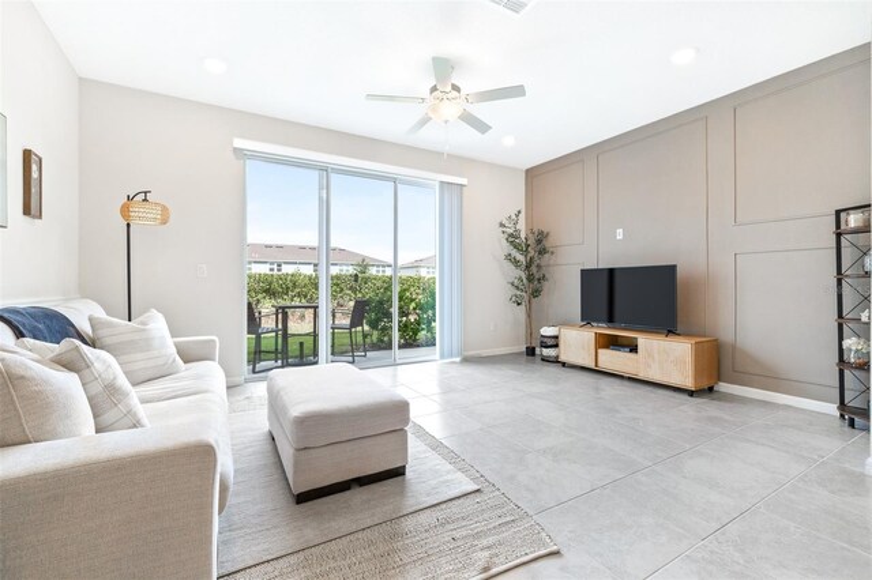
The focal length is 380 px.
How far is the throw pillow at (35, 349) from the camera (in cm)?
132.8
